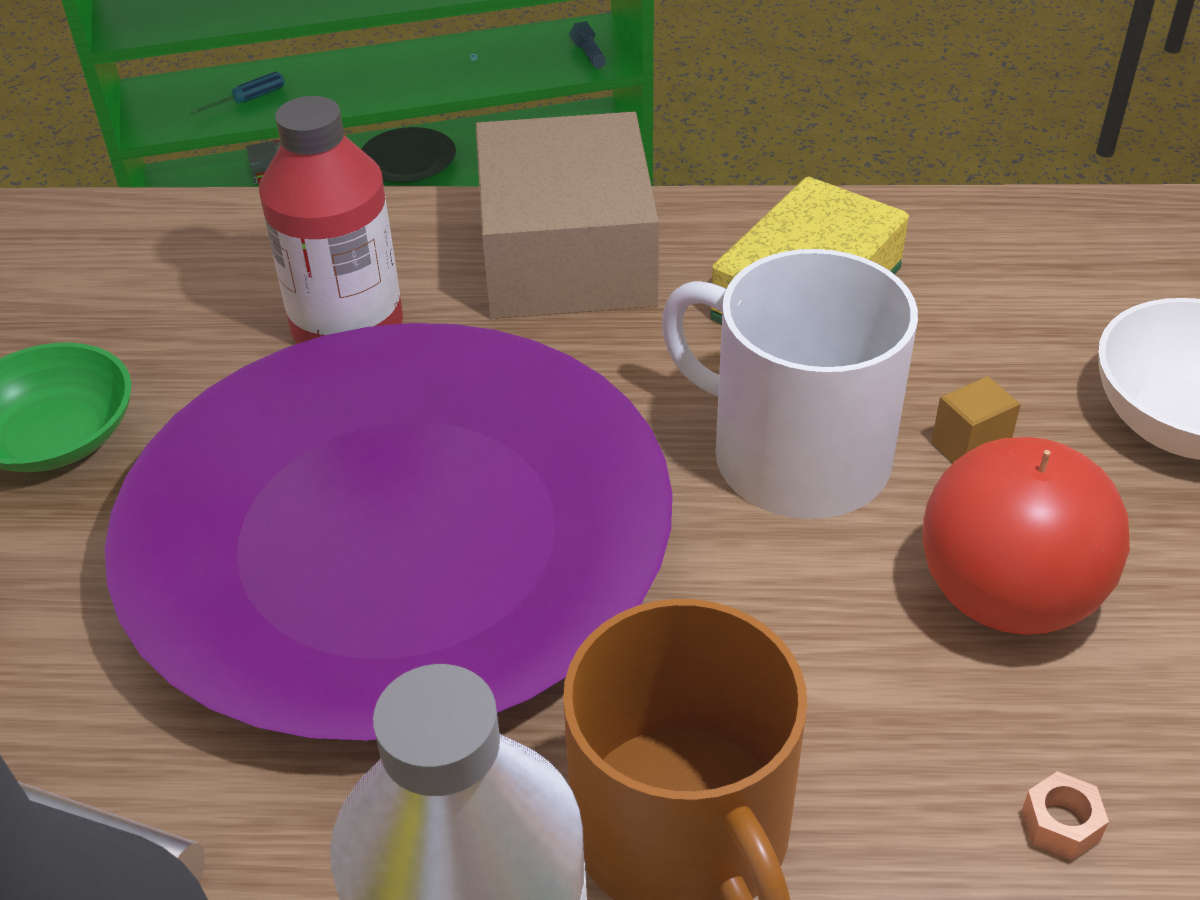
### Quick one: the surface at (660, 770) or the plate @ (385, 524), which is farther out from the camera?
[A] the plate @ (385, 524)
[B] the surface at (660, 770)
[A] the plate @ (385, 524)

### Looking from the camera, how much further away is the bowl @ (58, 404) than the mug @ (799, 411)?
[A] 27.2cm
[B] 10.5cm
[C] 16.9cm
[D] 6.5cm
[B] 10.5cm

### Looking at this photo, what's the depth of the bottle @ (328, 225)?
[A] 68.2cm
[B] 203.7cm
[C] 351.8cm
[D] 117.9cm
[A] 68.2cm

### In terms of distance to the camera, which is greater: the surface at (939, 326) or the surface at (608, 707)?
[A] the surface at (608, 707)
[B] the surface at (939, 326)
[B] the surface at (939, 326)

